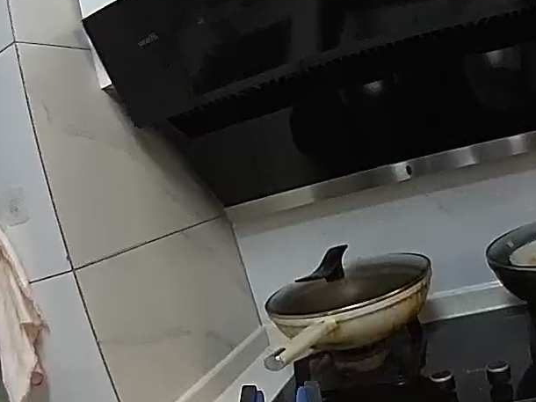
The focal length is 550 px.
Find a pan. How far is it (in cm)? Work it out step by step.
Pixel: (358, 302)
Edge pixels: (270, 318), (429, 274)
Apparent size = sqrt((429 - 270)**2 + (318 - 274)**2) = 165 px
True size ~ 29.2 cm
Depth = focal length * true size / apparent size = 550 * 29.2 / 165 = 97.3 cm
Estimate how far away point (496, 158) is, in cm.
110.7
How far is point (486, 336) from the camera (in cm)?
101.5
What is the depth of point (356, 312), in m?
0.89
